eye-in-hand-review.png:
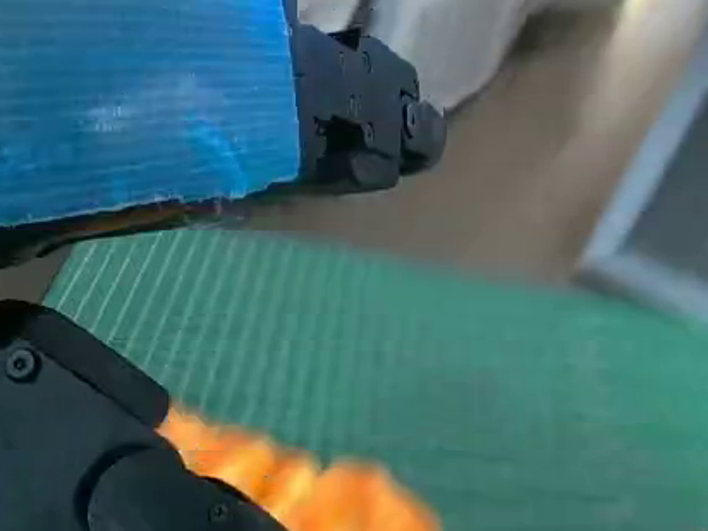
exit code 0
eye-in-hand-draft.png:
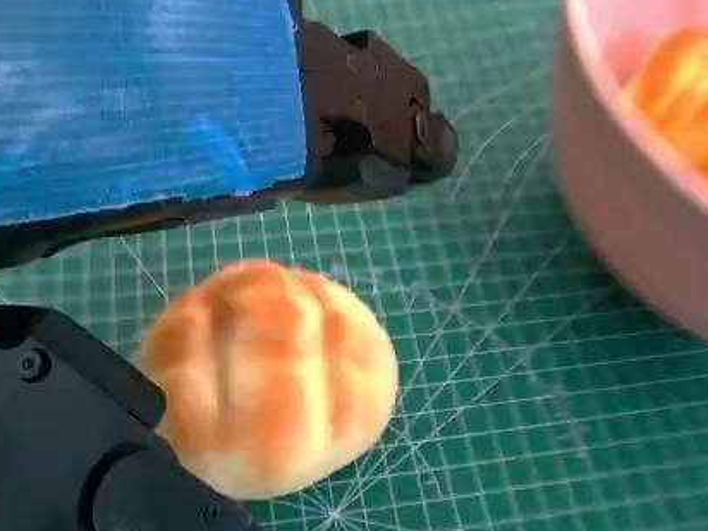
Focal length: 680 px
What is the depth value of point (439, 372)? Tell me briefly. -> The camera depth at point (439, 372) is 24 centimeters.
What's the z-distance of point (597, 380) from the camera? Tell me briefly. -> The depth of point (597, 380) is 24 centimeters.
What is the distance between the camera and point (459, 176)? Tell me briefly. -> The range from the camera to point (459, 176) is 28 centimeters.
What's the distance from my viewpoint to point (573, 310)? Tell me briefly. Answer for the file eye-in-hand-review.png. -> Point (573, 310) is at a depth of 36 centimeters.
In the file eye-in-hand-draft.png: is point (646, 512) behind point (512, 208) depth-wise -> nope
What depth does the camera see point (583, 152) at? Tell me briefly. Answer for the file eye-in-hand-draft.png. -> The distance from the camera to point (583, 152) is 20 centimeters.
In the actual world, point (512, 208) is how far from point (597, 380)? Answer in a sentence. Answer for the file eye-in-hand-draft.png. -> Point (597, 380) lies at a distance from point (512, 208) of about 8 centimeters.
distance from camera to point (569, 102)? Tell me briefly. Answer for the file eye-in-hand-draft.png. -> Looking through the camera, point (569, 102) is about 20 centimeters away.
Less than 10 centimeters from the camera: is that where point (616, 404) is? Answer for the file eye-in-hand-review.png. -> nope
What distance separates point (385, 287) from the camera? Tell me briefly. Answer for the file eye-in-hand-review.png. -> The distance between the lens and point (385, 287) is 35 centimeters.
